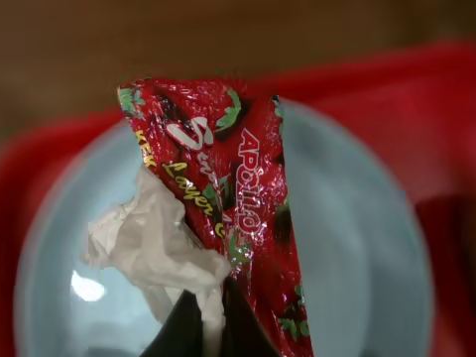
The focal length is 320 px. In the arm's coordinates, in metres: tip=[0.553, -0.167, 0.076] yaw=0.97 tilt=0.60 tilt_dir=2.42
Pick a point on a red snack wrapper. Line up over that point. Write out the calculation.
Red snack wrapper: pixel (230, 178)
Spot straight below the gripper: (201, 263)
Error right in the picture: about 0.004 m
Error up in the picture: about 0.033 m
Picture right, in the arm's axes = (cos(yaw), sin(yaw)) = (cos(0.97), sin(0.97)) = (0.565, 0.825)
Picture up, in the arm's axes = (-sin(yaw), cos(yaw)) = (-0.825, 0.565)
Move = error right * picture right + error up * picture up = 0.004 * (0.565, 0.825) + 0.033 * (-0.825, 0.565) = (-0.025, 0.022) m
Goal = tip + move = (0.553, -0.167) + (-0.025, 0.022) = (0.528, -0.145) m
Length of the move = sqrt((-0.025)^2 + 0.022^2) = 0.033 m
Lined up already (within 0.02 m)? 0.033 >= 0.02, so no
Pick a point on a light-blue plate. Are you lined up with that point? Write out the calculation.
Light-blue plate: pixel (364, 268)
Spot straight below the gripper: (201, 263)
Error right in the picture: about 0.085 m
Error up in the picture: about -0.002 m
Picture right, in the arm's axes = (cos(yaw), sin(yaw)) = (cos(0.97), sin(0.97)) = (0.565, 0.825)
Picture up, in the arm's axes = (-sin(yaw), cos(yaw)) = (-0.825, 0.565)
Move = error right * picture right + error up * picture up = 0.085 * (0.565, 0.825) + (-0.002) * (-0.825, 0.565) = (0.050, 0.069) m
Goal = tip + move = (0.553, -0.167) + (0.050, 0.069) = (0.603, -0.098) m
Length of the move = sqrt(0.050^2 + 0.069^2) = 0.085 m
Lined up (within 0.02 m)? 0.085 >= 0.02, so no
